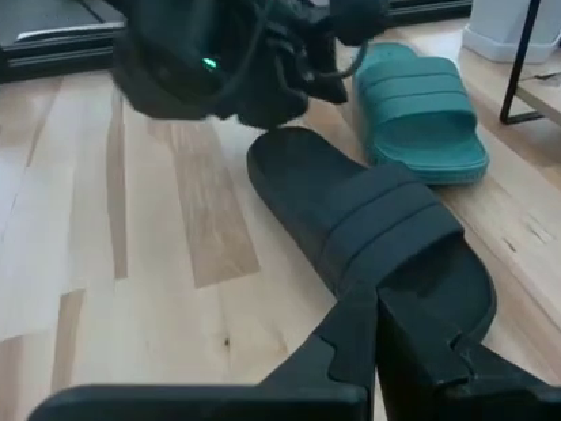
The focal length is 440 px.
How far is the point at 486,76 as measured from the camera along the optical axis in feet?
1.72

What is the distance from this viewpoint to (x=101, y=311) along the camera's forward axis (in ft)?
0.99

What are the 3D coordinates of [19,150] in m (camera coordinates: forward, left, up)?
(0.463, 0.254, 0.059)

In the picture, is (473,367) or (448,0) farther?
(448,0)

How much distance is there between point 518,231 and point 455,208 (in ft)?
0.17

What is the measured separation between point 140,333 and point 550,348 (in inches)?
10.00

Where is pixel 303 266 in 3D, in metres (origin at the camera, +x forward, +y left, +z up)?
(0.315, -0.017, -0.040)

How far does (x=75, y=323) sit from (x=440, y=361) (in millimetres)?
283

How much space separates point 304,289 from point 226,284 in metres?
0.06

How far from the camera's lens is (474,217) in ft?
1.11

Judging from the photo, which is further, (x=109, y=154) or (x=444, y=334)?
(x=109, y=154)

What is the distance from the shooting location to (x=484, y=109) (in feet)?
1.53

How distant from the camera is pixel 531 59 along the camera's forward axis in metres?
0.54

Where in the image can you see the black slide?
[371, 223]

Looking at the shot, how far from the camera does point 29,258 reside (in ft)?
1.13

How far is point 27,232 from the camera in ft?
1.20

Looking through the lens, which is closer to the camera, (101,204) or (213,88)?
(213,88)

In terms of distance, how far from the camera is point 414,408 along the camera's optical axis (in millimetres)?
68
